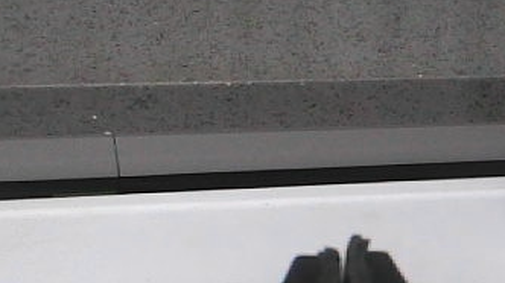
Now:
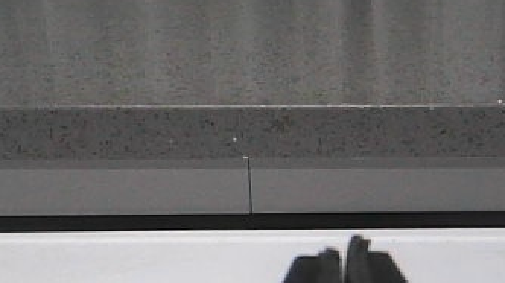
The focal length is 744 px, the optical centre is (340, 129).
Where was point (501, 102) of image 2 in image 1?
[372, 75]
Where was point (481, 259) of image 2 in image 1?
[349, 226]
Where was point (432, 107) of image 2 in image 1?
[302, 82]
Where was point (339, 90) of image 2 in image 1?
[207, 56]
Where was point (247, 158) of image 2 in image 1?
[109, 134]
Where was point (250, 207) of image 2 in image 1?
[117, 171]
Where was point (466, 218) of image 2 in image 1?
[338, 174]
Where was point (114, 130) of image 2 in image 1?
out of view
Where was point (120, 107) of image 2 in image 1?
out of view
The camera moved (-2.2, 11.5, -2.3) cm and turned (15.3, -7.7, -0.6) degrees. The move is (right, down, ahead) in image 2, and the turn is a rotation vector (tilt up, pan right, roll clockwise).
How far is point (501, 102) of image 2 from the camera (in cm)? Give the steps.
In image 1: (372, 75)
Lens distortion: small
With the camera's turn undone = (372, 75) rotated by (-15.3, 7.7, 0.6) degrees = (475, 278)
Disparity in y = 278 - 102 = 176 px
Pixels from centre = 278 - 129 = 149 px
Depth = (focal length × move down - pixels from centre × move ahead) / disparity = (744 × 11.5 - 149 × (-2.3)) / 176 = (8556 - (-342.7)) / 176 = 8898.7 / 176 = 50.6 cm
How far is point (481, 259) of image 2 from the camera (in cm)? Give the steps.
In image 1: (349, 226)
Lens distortion: small
With the camera's turn undone = (349, 226) rotated by (-15.3, 7.7, 0.6) degrees = (453, 444)
Disparity in y = 444 - 259 = 185 px
Pixels from centre = 444 - 129 = 315 px
Depth = (focal length × move down - pixels from centre × move ahead) / disparity = (744 × 11.5 - 315 × (-2.3)) / 185 = (8556 - (-724.5)) / 185 = 9280.5 / 185 = 50.2 cm
